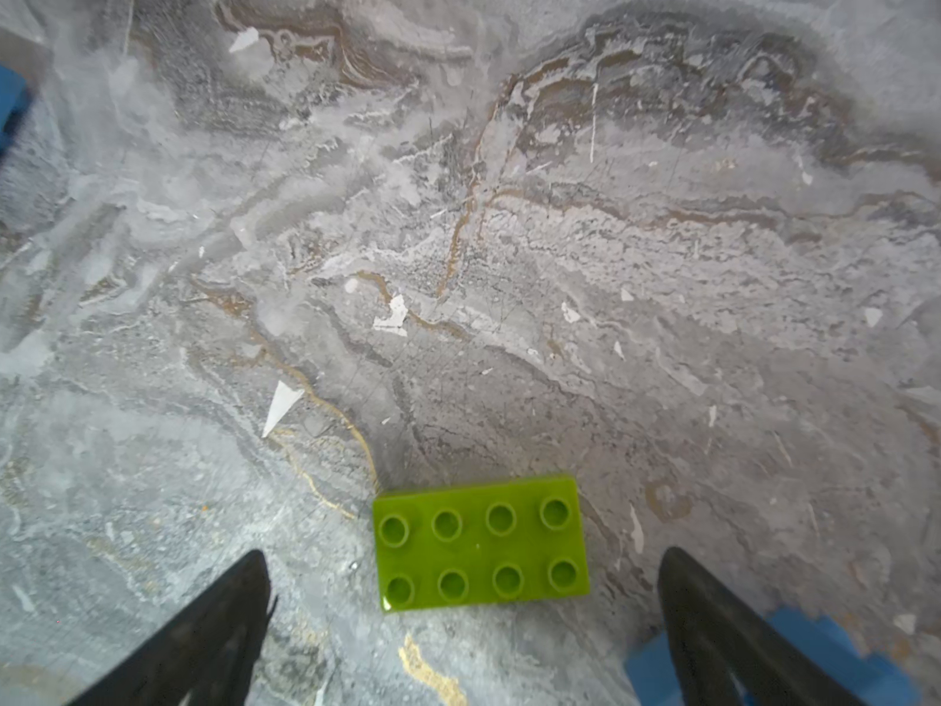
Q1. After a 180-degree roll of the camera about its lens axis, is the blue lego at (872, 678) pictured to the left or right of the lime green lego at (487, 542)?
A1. Left

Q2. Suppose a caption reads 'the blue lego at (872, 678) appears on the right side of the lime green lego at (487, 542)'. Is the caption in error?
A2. No

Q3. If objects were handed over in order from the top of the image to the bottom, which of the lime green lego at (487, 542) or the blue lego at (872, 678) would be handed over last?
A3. The blue lego

